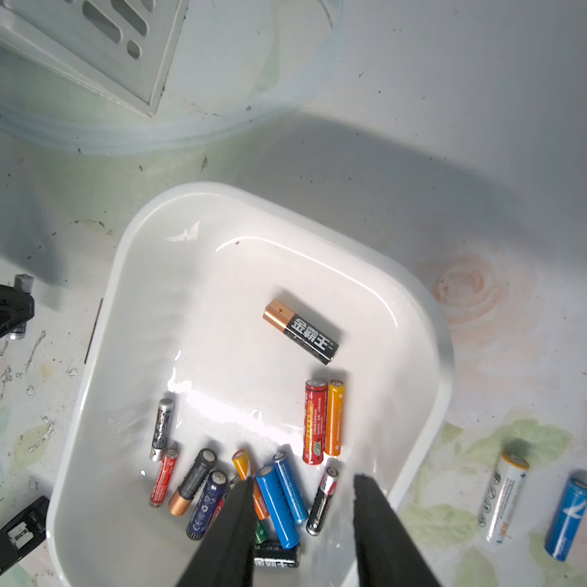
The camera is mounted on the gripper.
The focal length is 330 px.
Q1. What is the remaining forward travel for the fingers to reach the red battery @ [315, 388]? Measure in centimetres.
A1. 9.8 cm or so.

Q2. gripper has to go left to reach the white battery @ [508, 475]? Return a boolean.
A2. False

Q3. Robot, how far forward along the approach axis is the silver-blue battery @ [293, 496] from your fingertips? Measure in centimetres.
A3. Estimated 8.0 cm.

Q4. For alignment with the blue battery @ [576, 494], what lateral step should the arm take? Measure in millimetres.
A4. It comes to 156 mm to the right.

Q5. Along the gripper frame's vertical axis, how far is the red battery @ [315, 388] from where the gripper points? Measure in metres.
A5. The TCP, moving up or down in the gripper's own frame to center on the red battery @ [315, 388], needs to go 0.049 m down.

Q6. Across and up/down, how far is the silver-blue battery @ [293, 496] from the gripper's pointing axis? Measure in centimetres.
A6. Move 0.2 cm to the left and 11.9 cm down.

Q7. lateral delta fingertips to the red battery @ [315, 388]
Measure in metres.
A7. Looks like 0.012 m to the right.

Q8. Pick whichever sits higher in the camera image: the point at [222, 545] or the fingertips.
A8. The fingertips are higher in the camera image.

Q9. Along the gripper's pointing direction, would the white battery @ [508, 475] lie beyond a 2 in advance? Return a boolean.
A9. True

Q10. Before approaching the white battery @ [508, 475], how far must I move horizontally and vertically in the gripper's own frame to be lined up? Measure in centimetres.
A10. Aligning the claw with the white battery @ [508, 475] in the tool frame takes 12.0 cm to the right and 7.7 cm down.

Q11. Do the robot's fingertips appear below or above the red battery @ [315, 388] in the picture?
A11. The robot's fingertips appear below the red battery @ [315, 388] in the picture.

